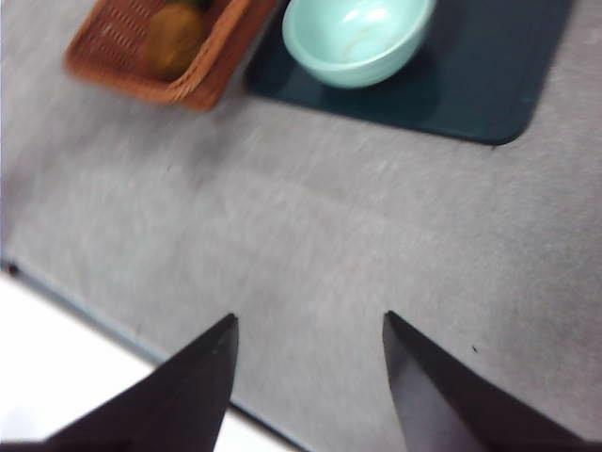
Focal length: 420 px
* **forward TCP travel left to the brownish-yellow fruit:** 0.382 m
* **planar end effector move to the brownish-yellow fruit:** 0.134 m left / 0.100 m up
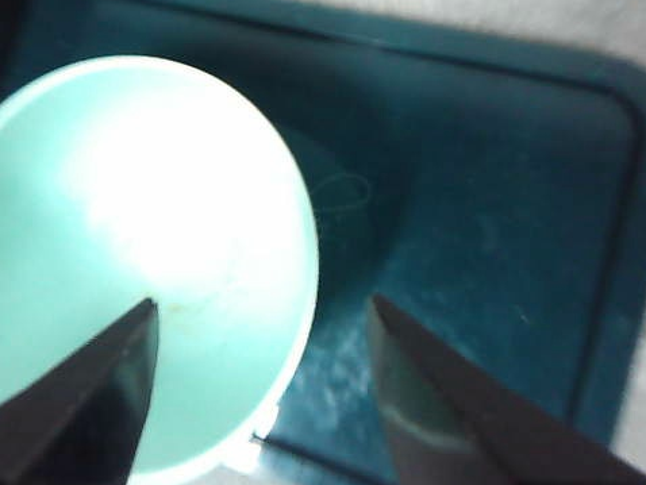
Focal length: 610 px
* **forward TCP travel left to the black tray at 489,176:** 0.080 m
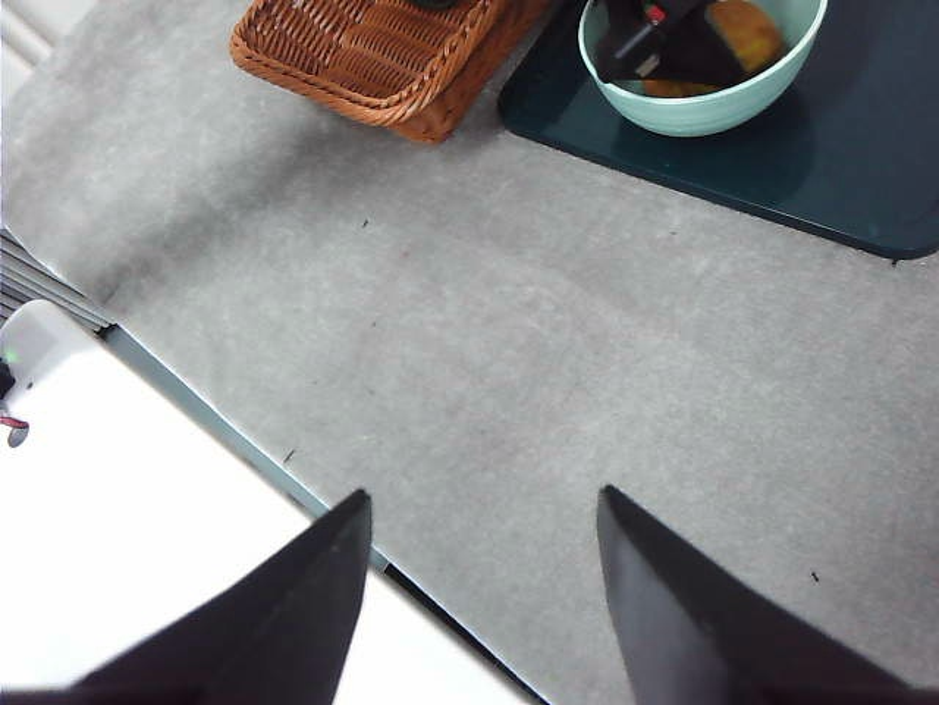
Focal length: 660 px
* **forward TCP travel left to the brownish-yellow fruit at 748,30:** 0.269 m
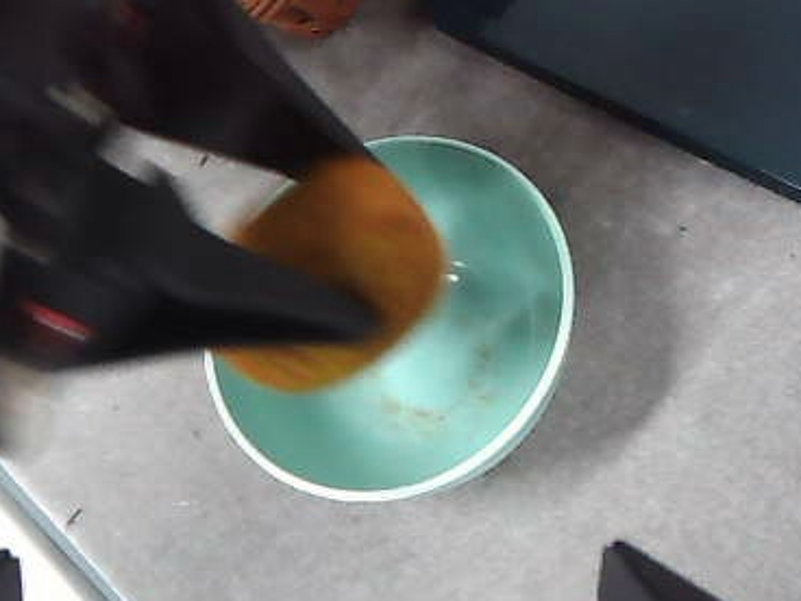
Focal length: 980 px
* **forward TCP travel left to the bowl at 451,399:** 0.204 m
